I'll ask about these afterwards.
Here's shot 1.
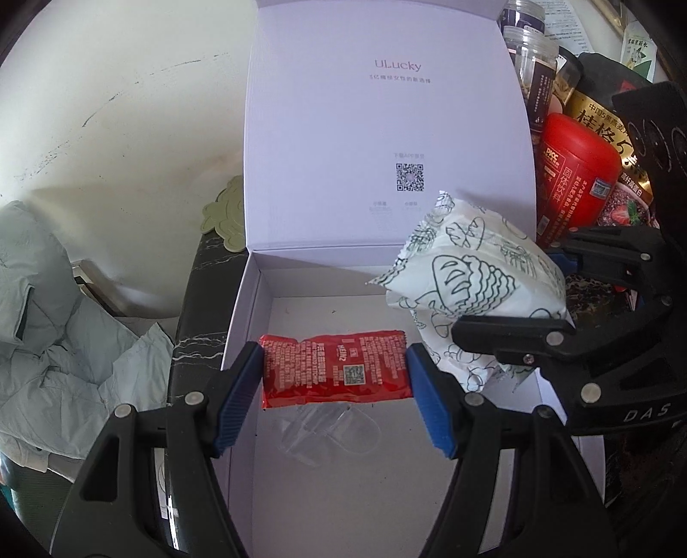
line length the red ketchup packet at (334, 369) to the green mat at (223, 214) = 10.4 inches.
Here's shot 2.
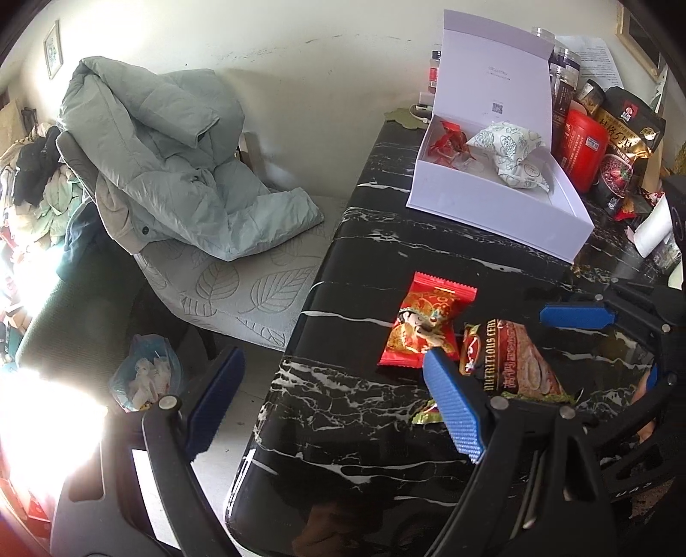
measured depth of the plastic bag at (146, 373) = 24.6 inches.
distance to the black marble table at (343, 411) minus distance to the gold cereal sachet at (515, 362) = 1.5 inches.
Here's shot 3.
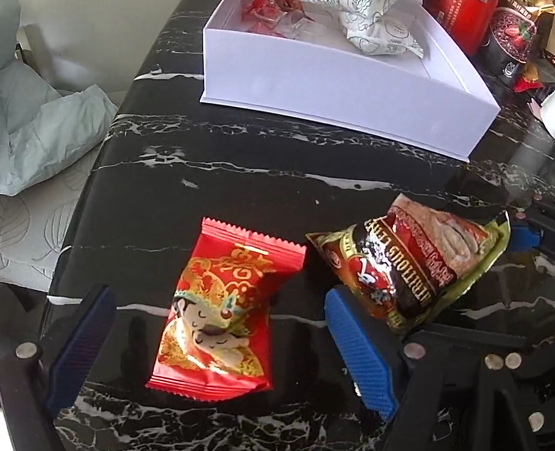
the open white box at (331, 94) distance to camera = 7.6 inches.
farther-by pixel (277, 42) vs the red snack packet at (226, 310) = 1.9 inches.
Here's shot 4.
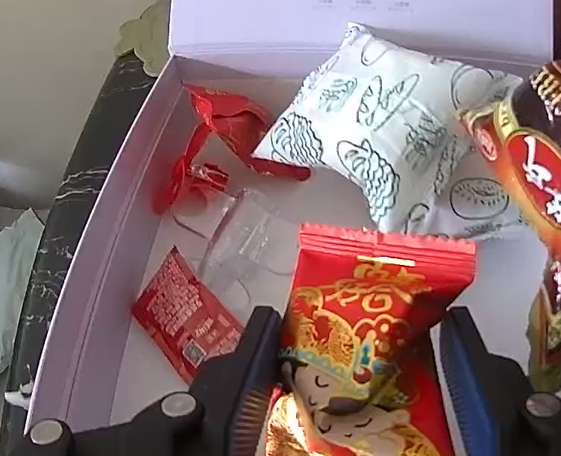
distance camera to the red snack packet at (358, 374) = 3.9 inches.
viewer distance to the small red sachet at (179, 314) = 7.8 inches.
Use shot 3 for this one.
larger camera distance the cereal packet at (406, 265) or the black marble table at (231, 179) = The black marble table.
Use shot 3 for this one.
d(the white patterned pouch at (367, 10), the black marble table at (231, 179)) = 8.1 inches.
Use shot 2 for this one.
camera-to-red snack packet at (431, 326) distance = 6.4 inches.
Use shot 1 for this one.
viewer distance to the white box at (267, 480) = 5.0 inches.
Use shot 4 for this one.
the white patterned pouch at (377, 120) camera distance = 6.5 inches.
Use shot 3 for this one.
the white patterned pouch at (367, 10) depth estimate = 8.8 inches.
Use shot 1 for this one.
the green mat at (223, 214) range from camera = 11.9 inches.
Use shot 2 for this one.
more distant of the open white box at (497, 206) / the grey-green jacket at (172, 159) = The grey-green jacket.
